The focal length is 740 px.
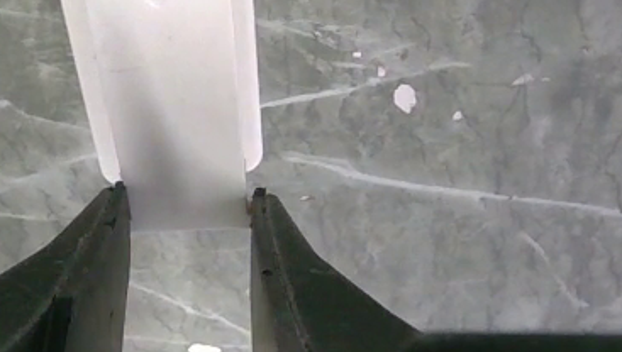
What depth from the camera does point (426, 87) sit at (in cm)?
18.0

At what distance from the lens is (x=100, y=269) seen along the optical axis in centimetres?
10.2

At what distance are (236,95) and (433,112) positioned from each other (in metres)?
0.07

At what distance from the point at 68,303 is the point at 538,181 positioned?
15.2cm

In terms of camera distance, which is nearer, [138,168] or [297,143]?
[138,168]

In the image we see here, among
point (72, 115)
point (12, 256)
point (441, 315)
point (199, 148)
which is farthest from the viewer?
point (441, 315)

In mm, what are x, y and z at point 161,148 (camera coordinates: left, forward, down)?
(29, 138, -5)

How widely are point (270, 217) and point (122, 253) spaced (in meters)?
0.03

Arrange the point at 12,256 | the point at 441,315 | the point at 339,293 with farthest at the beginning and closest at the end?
the point at 441,315 > the point at 12,256 > the point at 339,293

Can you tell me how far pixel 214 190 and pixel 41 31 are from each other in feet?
0.17

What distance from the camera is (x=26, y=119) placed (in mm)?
166

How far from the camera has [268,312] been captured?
0.291ft

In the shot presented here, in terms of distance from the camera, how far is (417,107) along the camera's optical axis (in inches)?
7.24

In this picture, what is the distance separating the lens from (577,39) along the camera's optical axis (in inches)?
7.05

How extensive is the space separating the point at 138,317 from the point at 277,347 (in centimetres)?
15.2

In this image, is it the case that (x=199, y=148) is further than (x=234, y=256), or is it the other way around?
(x=234, y=256)

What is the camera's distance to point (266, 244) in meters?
0.11

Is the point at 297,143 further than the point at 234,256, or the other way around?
the point at 234,256

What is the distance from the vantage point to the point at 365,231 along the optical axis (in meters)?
0.21

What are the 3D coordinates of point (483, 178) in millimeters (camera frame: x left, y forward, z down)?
(-45, 204, 0)

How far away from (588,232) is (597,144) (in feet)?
0.11

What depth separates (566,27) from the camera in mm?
176

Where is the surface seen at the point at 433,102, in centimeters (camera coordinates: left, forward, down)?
(-2.9, 18.4, -1.8)
